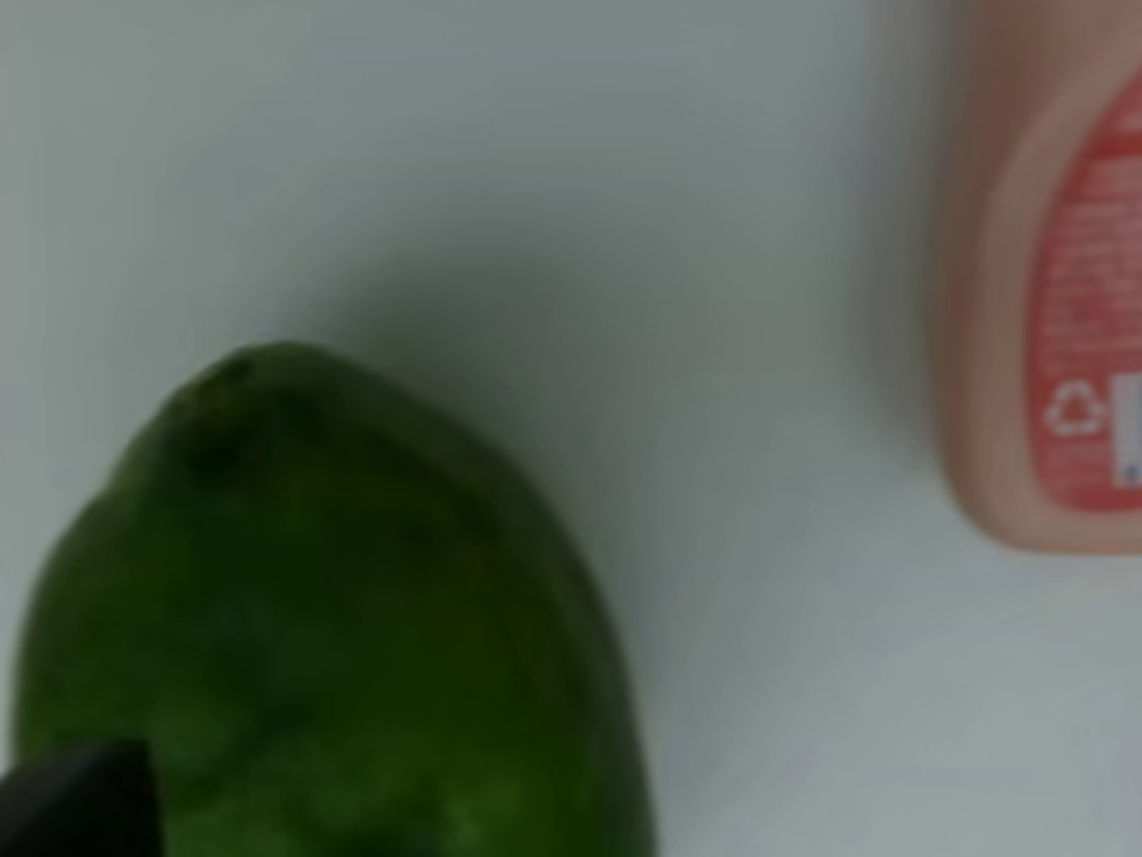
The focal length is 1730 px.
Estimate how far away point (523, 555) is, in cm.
17.0
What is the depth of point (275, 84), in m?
0.200
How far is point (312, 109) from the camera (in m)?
0.201
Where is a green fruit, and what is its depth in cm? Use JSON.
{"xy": [318, 598], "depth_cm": 15.7}
